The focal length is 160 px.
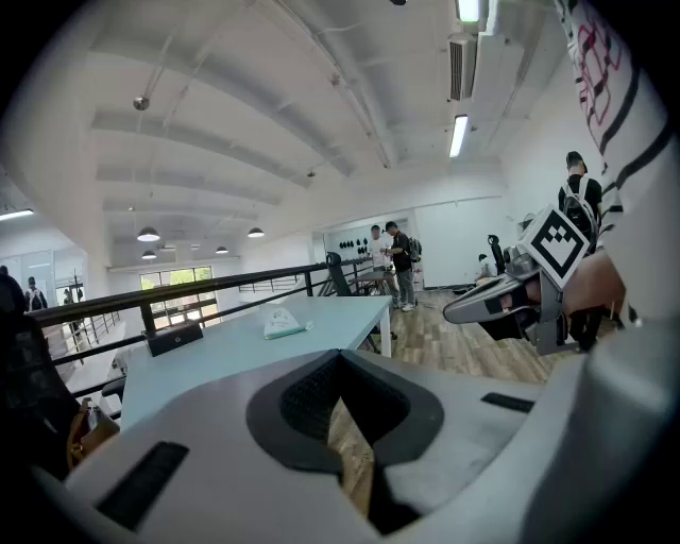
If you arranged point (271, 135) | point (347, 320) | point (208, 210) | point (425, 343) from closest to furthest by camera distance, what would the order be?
point (347, 320) → point (425, 343) → point (271, 135) → point (208, 210)

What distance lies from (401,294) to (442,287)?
5.637 ft

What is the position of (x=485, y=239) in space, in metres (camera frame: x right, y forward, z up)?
(3.686, 3.230, 0.842)

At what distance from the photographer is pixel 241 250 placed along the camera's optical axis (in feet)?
20.699

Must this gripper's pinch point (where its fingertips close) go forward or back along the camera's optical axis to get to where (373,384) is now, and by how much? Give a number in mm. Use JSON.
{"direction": "back", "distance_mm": 40}

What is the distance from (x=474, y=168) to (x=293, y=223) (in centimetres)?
586.8

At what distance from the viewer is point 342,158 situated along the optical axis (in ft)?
12.413

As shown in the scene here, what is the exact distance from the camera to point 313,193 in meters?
5.140

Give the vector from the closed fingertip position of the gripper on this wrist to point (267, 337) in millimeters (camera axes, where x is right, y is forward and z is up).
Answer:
(-288, 454, -196)

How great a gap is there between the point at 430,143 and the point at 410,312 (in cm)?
393.5

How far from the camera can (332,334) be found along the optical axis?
56.9cm

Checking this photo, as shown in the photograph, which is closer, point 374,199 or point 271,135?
point 271,135

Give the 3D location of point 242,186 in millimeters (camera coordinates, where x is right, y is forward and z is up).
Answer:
(-3034, 4227, 2698)

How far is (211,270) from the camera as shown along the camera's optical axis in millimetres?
5405

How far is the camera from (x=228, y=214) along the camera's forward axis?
189.45 inches

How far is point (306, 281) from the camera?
5.799 ft

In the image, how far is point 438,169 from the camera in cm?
347.2

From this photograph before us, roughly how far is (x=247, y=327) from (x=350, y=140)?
4.109 meters

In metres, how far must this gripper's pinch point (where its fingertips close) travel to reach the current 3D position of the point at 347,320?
0.604

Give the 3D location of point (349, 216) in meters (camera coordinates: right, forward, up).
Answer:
(0.279, 4.788, 1.741)

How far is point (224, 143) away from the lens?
98.69 inches

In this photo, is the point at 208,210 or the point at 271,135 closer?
the point at 271,135

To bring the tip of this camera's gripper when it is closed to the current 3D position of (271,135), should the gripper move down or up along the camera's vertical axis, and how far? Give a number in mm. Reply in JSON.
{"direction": "up", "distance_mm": 2968}

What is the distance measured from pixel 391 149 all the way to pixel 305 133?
2039 mm

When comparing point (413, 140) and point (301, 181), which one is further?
point (301, 181)

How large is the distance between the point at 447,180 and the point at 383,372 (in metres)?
5.043

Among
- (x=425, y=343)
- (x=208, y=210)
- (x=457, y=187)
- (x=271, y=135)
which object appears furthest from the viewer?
(x=208, y=210)
